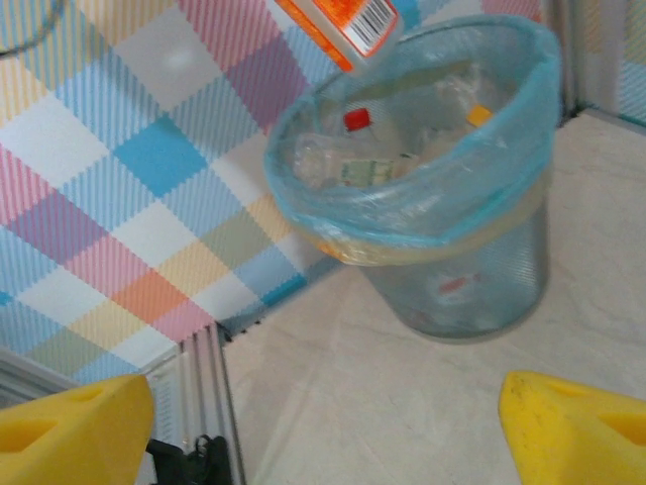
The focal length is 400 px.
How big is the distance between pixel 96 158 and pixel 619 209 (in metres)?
0.668

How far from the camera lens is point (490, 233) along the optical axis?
1.054 feet

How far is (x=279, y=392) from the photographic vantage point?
560 millimetres

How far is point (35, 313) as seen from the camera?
0.600 meters

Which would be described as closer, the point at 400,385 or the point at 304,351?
the point at 400,385

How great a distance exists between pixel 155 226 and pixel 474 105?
0.451 m

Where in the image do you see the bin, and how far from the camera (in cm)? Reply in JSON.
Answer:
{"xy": [445, 273], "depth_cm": 37.3}

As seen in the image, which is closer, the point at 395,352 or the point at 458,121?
the point at 458,121

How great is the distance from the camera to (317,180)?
36.1 cm

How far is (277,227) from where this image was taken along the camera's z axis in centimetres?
64.9

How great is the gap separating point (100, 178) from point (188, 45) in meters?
0.205

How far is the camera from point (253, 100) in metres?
0.522

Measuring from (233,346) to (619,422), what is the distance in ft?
2.095

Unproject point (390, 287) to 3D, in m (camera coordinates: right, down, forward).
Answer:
(0.078, 0.048, 0.434)

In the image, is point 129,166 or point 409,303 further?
point 129,166

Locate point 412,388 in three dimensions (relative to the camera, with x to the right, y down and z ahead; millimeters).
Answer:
(113, 174, 476)

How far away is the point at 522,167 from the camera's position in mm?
293

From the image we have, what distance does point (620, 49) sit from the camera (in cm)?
54.8
